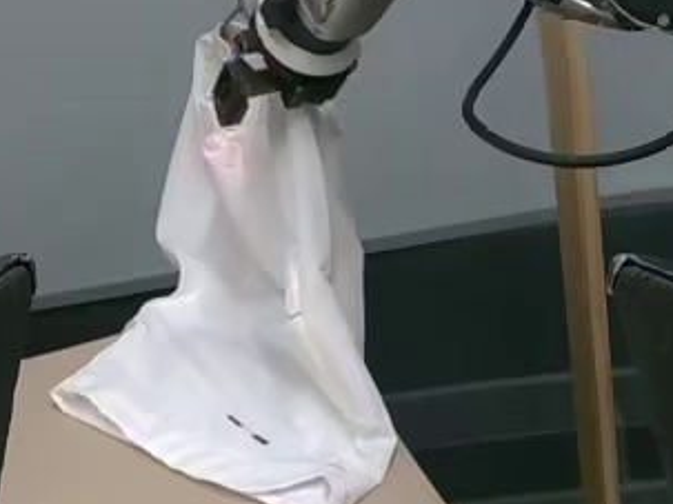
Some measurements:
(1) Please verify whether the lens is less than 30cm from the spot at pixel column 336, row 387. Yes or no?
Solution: No.
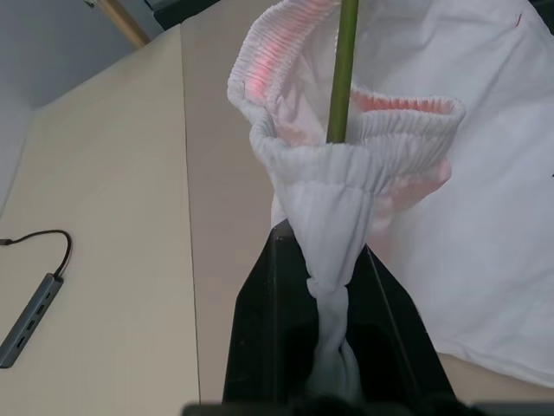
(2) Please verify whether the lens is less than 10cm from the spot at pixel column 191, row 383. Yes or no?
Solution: No.
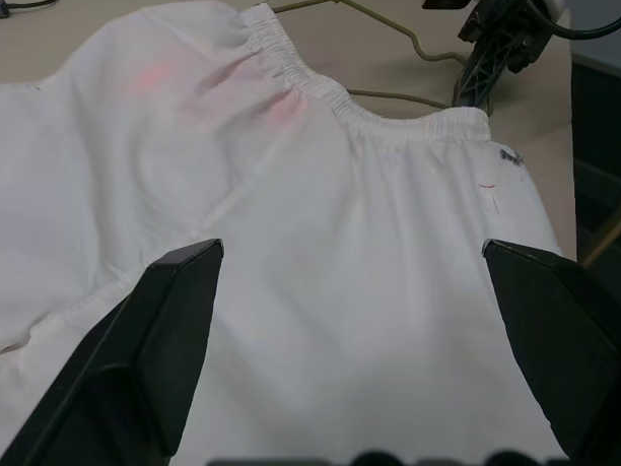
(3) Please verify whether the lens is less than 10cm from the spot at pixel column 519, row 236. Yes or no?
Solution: No.
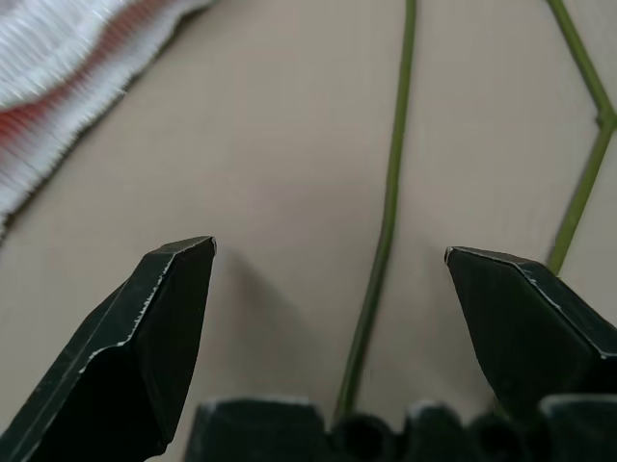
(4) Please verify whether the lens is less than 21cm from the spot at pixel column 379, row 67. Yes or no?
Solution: Yes.
